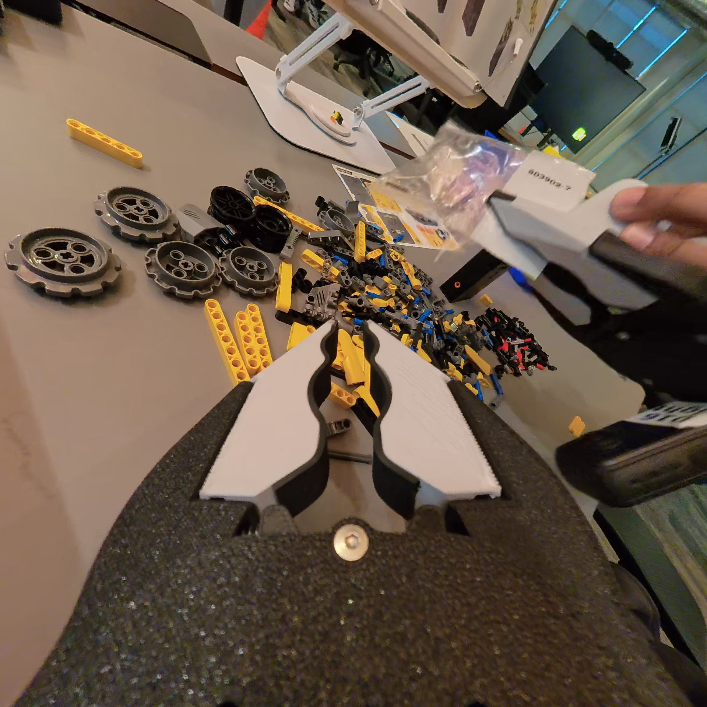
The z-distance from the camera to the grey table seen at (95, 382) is 0.13 meters.
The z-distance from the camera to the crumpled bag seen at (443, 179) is 0.19 meters.
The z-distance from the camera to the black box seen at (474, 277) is 0.33 meters.
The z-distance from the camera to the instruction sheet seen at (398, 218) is 0.40 meters.
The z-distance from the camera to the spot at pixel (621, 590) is 0.35 meters.
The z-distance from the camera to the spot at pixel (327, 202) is 0.32 meters.
